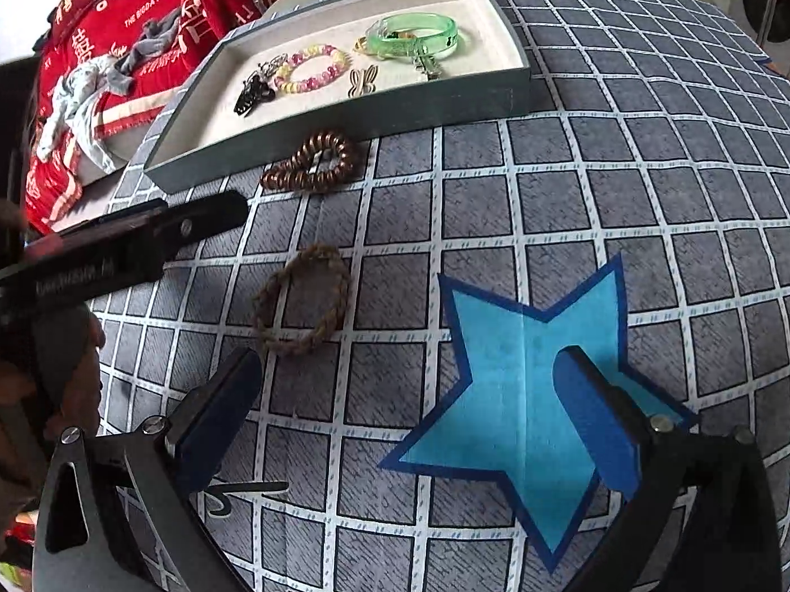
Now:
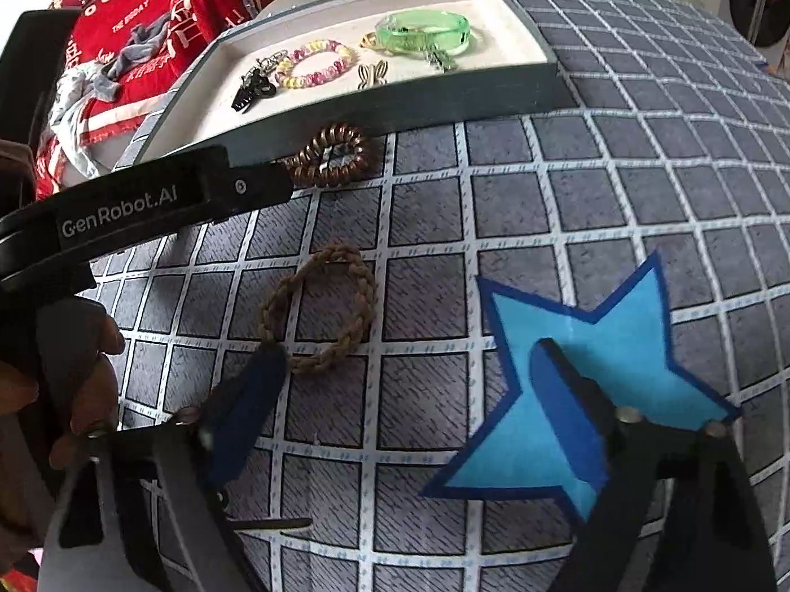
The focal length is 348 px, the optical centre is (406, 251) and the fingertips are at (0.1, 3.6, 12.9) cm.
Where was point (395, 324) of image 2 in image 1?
[365, 315]
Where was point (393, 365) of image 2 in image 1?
[361, 350]
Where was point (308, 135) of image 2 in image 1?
[299, 140]
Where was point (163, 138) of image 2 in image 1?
[171, 141]
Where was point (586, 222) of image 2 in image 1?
[549, 225]
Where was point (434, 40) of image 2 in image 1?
[423, 44]
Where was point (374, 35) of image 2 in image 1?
[366, 40]
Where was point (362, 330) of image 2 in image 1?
[336, 319]
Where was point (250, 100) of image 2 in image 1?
[251, 104]
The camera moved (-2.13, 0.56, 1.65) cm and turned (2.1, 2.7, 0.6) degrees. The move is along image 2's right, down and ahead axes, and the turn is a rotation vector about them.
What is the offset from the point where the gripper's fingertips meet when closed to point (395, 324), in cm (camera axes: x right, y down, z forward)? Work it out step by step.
Match in image 1: (365, 315)
Lens distortion: small
Corrected for the turn = (365, 315) rotated by (-2.1, -2.7, -0.6) degrees = (349, 329)
Shift in x = 349 − 395 = -46 px
Pixels from centre = 349 − 406 = -57 px
Depth = (focal length × move right − pixels from centre × move ahead) ÷ shift = (348 × (-2.13) − (-57) × 1.65) ÷ (-46) = (-741.24 − (-94.05)) ÷ (-46) = -647.19 ÷ (-46) = 14.1 cm
Right of the camera = (x − centre x) × depth ÷ focal length = (395 − 406) × 14.1 ÷ 348 = -0.4 cm
Down from the camera = (y − centre y) × depth ÷ focal length = (324 − 251) × 14.1 ÷ 348 = 3.0 cm
Offset = (right, down, depth) − fingertips = (-0.4, 3.0, 14.1) − (0.1, 3.6, 12.9) = (-0.5, -0.6, 1.2) cm
Is that point where the fingertips would close? maybe
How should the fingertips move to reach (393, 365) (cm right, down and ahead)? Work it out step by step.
Match in image 1: (361, 350)
Lens distortion: small
Corrected for the turn = (361, 350) rotated by (-2.1, -2.7, -0.6) degrees = (345, 365)
Shift in x = 345 − 393 = -48 px
Pixels from centre = 345 − 406 = -61 px
Depth = (focal length × move right − pixels from centre × move ahead) ÷ shift = (348 × (-2.13) − (-61) × 1.65) ÷ (-48) = (-741.24 − (-100.65)) ÷ (-48) = -640.59 ÷ (-48) = 13.3 cm
Right of the camera = (x − centre x) × depth ÷ focal length = (393 − 406) × 13.3 ÷ 348 = -0.5 cm
Down from the camera = (y − centre y) × depth ÷ focal length = (365 − 251) × 13.3 ÷ 348 = 4.4 cm
Offset = (right, down, depth) − fingertips = (-0.5, 4.4, 13.3) − (0.1, 3.6, 12.9) = (-0.6, 0.8, 0.4) cm
Is that point where the fingertips would close? yes
